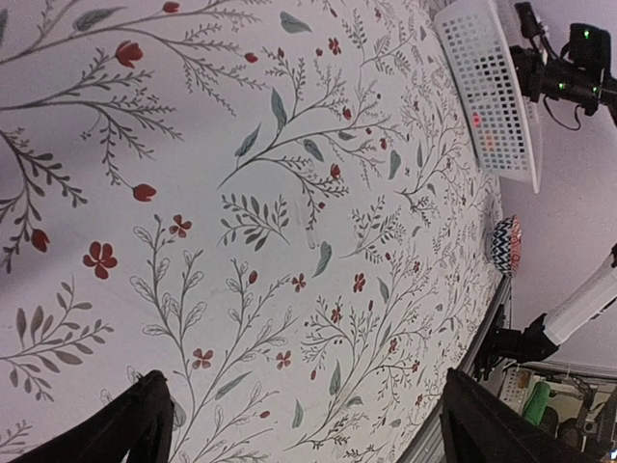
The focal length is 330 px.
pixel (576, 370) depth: 63.7 centimetres
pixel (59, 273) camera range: 12.0 centimetres
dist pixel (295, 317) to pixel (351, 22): 26.2 centimetres
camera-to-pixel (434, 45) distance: 40.1 centimetres
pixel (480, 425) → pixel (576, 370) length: 97.6 centimetres
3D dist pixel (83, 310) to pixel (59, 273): 2.1 centimetres
